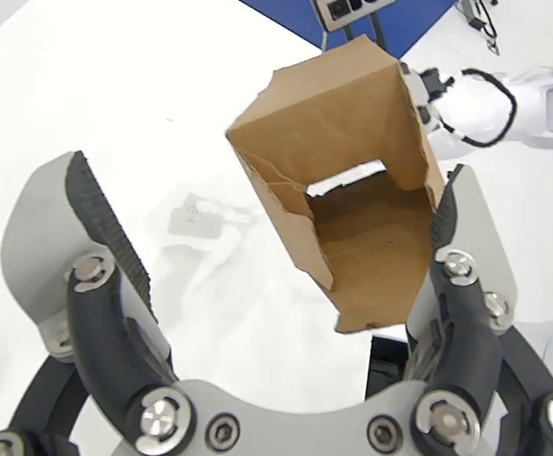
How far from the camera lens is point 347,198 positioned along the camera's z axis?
219 mm

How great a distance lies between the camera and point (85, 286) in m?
0.078

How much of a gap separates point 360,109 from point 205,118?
40.9 cm

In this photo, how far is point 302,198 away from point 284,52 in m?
0.539

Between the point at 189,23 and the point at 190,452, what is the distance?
0.634 m

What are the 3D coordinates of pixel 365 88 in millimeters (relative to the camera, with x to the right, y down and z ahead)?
(38, -59, 155)

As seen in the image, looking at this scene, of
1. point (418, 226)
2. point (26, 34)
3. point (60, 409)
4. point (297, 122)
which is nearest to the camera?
point (60, 409)

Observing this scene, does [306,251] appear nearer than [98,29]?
Yes

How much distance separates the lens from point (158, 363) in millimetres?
81

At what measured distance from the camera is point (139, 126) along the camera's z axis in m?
0.487

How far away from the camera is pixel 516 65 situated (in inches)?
97.74

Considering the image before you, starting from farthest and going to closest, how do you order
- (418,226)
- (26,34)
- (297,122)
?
(26,34)
(418,226)
(297,122)

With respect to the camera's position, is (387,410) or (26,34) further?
(26,34)

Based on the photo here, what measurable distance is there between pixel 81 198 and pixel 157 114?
450mm

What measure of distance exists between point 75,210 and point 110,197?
1.282ft

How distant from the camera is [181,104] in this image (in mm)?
520

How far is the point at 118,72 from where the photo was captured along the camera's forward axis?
497 mm

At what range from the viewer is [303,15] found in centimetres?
103.4

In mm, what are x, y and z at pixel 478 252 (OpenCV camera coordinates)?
(50, 6, 94)

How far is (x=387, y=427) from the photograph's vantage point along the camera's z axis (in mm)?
65

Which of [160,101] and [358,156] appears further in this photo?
[160,101]

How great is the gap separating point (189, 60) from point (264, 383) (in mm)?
448

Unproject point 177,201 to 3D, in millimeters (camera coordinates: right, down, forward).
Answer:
(-121, -33, 478)
